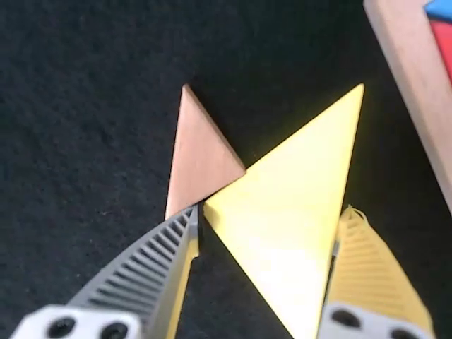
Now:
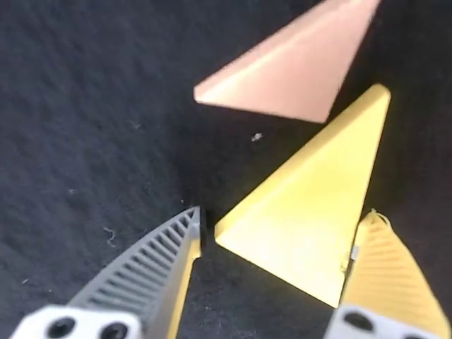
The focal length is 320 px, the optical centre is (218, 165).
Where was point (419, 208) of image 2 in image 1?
[374, 216]
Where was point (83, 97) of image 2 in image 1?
[62, 201]
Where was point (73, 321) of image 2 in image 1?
on the gripper
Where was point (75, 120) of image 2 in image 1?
[63, 219]
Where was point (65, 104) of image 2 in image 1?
[53, 209]
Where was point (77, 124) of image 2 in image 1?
[65, 221]
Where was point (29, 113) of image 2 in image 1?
[33, 222]
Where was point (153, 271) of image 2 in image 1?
moved
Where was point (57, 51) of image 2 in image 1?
[38, 177]
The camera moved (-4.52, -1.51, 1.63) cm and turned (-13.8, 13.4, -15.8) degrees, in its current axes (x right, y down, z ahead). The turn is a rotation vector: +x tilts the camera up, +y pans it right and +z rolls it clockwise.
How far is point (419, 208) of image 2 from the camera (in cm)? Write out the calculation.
In image 1: (374, 216)
Lens distortion: small
Without the rotation = (374, 216) rotated by (13.8, -13.4, 15.8) degrees = (280, 165)
Disparity in x = 280 − 419 = -139 px
Pixels from centre = 280 − 218 = 62 px
Depth = (focal length × move right − pixels from centre × move ahead) ÷ disparity = (320 × (-4.52) − 62 × 1.63) ÷ (-139) = (-1446.4 − 101.06) ÷ (-139) = -1547.46 ÷ (-139) = 11.1 cm
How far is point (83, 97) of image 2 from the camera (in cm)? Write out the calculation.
In image 1: (62, 201)
Lens distortion: small
Without the rotation = (62, 201) rotated by (13.8, -13.4, 15.8) degrees = (-42, 60)
Disparity in x = -42 − 83 = -125 px
Pixels from centre = -42 − 218 = -260 px
Depth = (focal length × move right − pixels from centre × move ahead) ÷ disparity = (320 × (-4.52) − (-260) × 1.63) ÷ (-125) = (-1446.4 − (-423.8)) ÷ (-125) = -1022.6 ÷ (-125) = 8.2 cm
